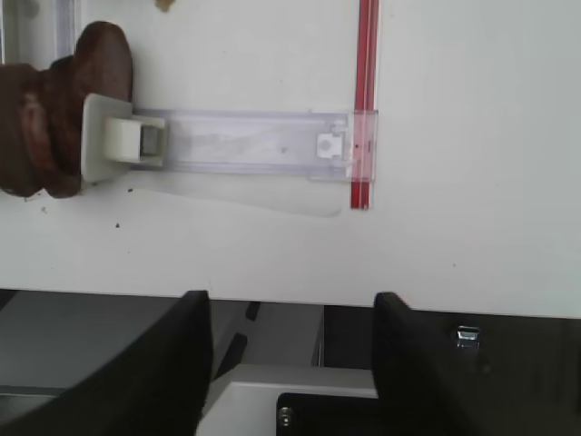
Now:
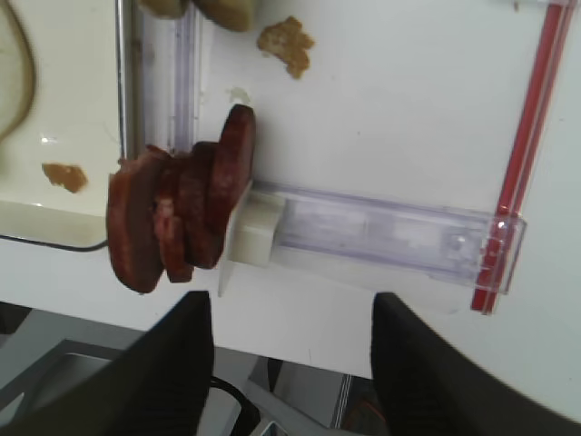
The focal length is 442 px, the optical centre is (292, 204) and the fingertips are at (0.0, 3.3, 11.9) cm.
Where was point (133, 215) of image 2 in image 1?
out of view
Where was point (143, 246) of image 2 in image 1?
[8, 138]
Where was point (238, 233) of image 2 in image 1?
[104, 127]
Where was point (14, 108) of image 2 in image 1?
out of view
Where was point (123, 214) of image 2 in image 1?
out of view
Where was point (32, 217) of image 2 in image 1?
out of view
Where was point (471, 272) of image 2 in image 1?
[343, 169]
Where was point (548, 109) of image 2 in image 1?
[379, 7]
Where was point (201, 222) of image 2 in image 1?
[65, 112]
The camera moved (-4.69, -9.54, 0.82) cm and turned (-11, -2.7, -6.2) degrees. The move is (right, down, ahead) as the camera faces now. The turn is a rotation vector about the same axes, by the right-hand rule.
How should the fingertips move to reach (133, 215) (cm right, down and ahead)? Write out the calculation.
In image 1: out of view, so can't triangulate
Depth by eye ≈ 17.2 cm
Right of the camera = (x − centre x) × depth ÷ focal length = (133 − 292) × 17.2 ÷ 442 = -6.2 cm
Down from the camera = (y − centre y) × depth ÷ focal length = (215 − 204) × 17.2 ÷ 442 = 0.4 cm
Offset = (right, down, depth) − fingertips = (-6.2, 0.4, 17.2) − (0.0, 3.3, 11.9) = (-6.2, -2.9, 5.3) cm
Between the fingers? no
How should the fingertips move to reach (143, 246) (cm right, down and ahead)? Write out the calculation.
In image 1: (8, 138)
Lens distortion: small
Corrected for the turn = (8, 138) rotated by (11, 2.7, 6.2) degrees = (36, 20)
Parallax in y = 20 − 246 = -226 px
Pixels from centre = 20 − 204 = -184 px
Depth = (focal length × move down − pixels from centre × move ahead) ÷ parallax = (442 × (-9.54) − (-184) × 0.82) ÷ (-226) = (-4216.68 − (-150.88)) ÷ (-226) = -4065.8 ÷ (-226) = 18.0 cm
Right of the camera = (x − centre x) × depth ÷ focal length = (143 − 292) × 18.0 ÷ 442 = -6.1 cm
Down from the camera = (y − centre y) × depth ÷ focal length = (246 − 204) × 18.0 ÷ 442 = 1.7 cm
Offset = (right, down, depth) − fingertips = (-6.1, 1.7, 18.0) − (0.0, 3.3, 11.9) = (-6.1, -1.6, 6.1) cm
Between the fingers? no
